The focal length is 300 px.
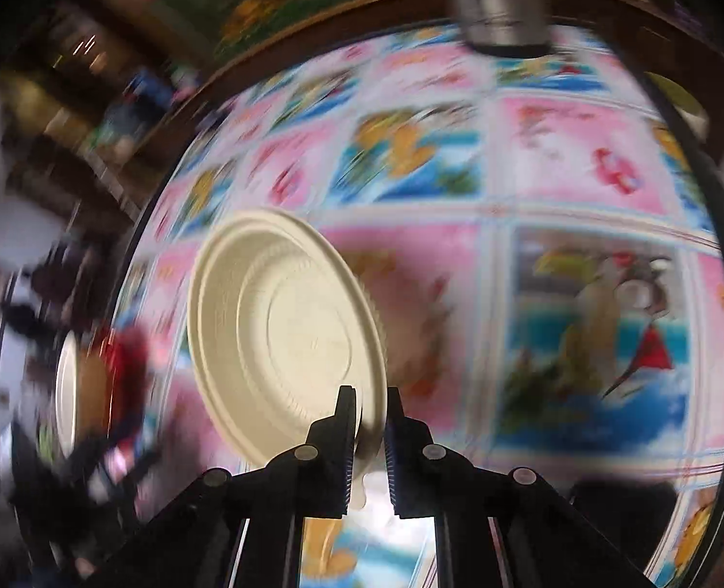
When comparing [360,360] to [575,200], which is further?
[575,200]

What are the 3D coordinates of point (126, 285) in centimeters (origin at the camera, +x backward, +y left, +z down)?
(-41.8, 42.7, -2.6)

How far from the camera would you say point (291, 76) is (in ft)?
1.392

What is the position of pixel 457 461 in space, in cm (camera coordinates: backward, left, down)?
(-7.2, -2.7, 4.7)

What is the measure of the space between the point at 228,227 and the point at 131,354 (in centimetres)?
32.4

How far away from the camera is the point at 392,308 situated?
18.3 cm

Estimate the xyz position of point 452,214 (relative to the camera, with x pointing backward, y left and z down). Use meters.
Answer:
(-0.190, -0.060, -0.054)

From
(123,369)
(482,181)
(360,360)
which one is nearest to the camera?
(360,360)

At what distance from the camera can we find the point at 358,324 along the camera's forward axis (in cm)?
11.2

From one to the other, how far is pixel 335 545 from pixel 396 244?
20.5cm

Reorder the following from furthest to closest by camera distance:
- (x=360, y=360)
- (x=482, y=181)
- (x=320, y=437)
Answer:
(x=482, y=181)
(x=360, y=360)
(x=320, y=437)

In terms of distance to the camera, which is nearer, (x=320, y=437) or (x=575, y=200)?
(x=320, y=437)

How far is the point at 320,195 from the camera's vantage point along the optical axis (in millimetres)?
250

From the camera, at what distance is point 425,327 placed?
0.558 ft

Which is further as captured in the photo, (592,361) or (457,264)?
(457,264)

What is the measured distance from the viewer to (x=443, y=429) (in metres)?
0.145

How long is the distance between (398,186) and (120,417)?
0.401 m

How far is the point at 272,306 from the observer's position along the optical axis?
18.5cm

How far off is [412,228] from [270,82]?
0.509 m

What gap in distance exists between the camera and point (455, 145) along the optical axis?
0.694ft

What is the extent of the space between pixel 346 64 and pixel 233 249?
381 millimetres

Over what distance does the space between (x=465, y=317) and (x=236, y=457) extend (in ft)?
0.644

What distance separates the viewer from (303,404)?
17.2 centimetres
